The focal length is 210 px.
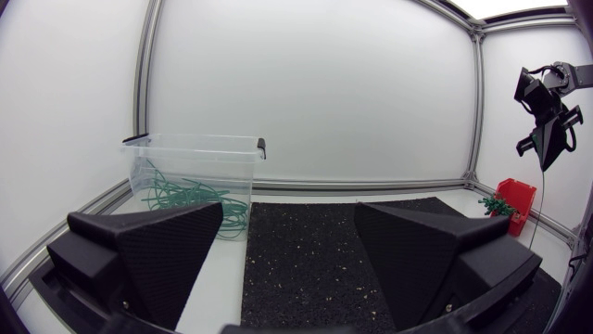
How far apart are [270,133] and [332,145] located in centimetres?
19.6

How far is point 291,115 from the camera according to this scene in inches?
24.13

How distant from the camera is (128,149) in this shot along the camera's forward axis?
0.975 feet

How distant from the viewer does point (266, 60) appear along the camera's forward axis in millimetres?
571

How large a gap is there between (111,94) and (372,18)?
824mm

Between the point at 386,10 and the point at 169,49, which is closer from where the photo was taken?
the point at 169,49

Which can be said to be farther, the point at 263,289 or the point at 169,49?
the point at 169,49

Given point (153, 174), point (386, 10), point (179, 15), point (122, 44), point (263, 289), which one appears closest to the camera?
point (263, 289)

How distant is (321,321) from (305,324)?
0.068 ft

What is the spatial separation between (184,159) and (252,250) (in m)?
0.188

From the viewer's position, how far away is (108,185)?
0.397 m

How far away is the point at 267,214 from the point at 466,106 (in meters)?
0.948

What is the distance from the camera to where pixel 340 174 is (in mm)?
668

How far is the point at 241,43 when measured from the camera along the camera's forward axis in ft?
1.810

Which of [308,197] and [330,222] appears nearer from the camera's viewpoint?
[330,222]

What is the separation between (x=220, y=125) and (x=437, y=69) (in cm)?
83.0

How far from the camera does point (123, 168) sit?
1.556ft

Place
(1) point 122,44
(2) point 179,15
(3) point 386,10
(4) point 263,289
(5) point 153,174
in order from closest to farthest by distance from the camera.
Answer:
(4) point 263,289, (5) point 153,174, (1) point 122,44, (2) point 179,15, (3) point 386,10

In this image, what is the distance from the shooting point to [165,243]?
0.194 feet

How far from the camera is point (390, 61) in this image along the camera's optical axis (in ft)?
1.994

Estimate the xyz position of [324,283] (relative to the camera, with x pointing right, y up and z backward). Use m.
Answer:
(0.053, -0.190, -0.257)

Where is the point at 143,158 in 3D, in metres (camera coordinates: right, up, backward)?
(-0.252, -0.012, -0.304)

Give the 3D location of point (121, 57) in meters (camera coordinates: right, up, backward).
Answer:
(-0.455, 0.255, -0.400)
